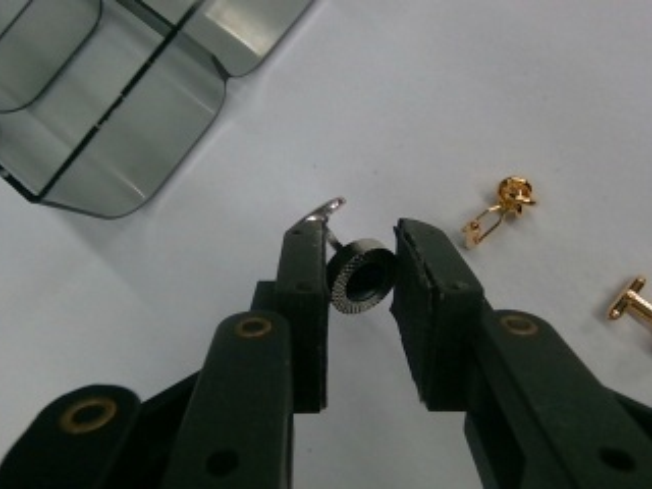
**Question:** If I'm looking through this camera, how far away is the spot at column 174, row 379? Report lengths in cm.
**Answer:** Depth: 15.0 centimetres.

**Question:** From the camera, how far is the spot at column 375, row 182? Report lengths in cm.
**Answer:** The camera is 14.9 centimetres from the spot at column 375, row 182.

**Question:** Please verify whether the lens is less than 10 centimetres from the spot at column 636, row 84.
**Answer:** No.

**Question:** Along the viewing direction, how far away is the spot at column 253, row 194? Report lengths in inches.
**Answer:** 6.1 inches, roughly.

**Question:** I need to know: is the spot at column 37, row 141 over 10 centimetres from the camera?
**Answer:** Yes.

